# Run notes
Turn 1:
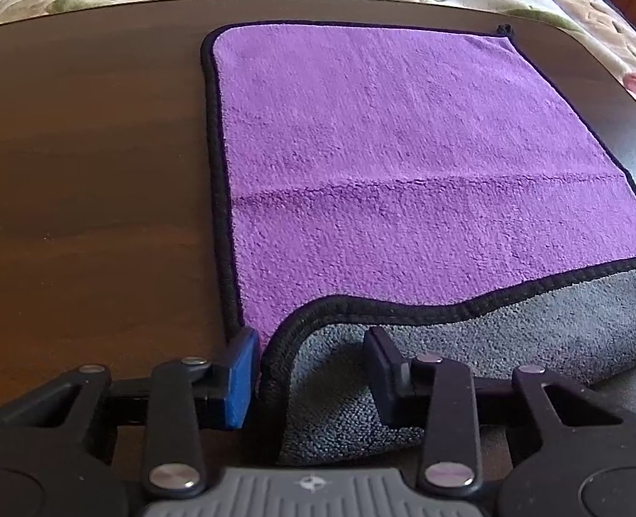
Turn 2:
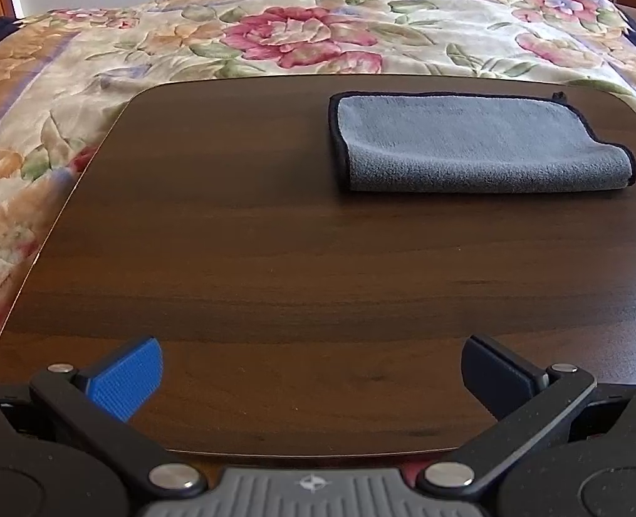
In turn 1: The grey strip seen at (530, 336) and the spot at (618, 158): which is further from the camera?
the spot at (618, 158)

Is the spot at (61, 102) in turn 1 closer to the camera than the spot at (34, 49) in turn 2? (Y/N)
Y

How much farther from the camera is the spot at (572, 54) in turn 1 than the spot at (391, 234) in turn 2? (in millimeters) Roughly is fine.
57 mm

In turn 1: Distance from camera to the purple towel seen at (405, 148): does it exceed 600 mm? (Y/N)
N

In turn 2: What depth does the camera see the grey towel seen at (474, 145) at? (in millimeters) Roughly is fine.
approx. 414 mm

